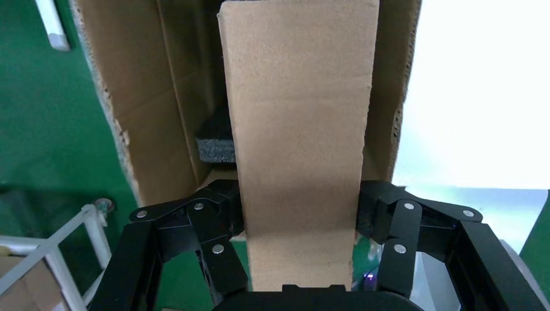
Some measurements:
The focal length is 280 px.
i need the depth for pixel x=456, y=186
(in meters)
The distance between the lens and pixel x=456, y=186 is 0.542 m.
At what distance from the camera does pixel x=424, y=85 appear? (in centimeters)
Pixel x=424, y=85 lies at roughly 45.0 cm from the camera.
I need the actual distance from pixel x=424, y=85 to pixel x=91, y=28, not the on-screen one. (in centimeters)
In the real scene, pixel x=424, y=85 and pixel x=91, y=28 are separated by 45.1 cm, point to point.
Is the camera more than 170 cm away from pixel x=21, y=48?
no
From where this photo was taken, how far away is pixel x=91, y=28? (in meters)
Measured from the camera, pixel x=91, y=28 is 0.254 m away.
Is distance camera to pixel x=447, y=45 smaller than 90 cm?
yes
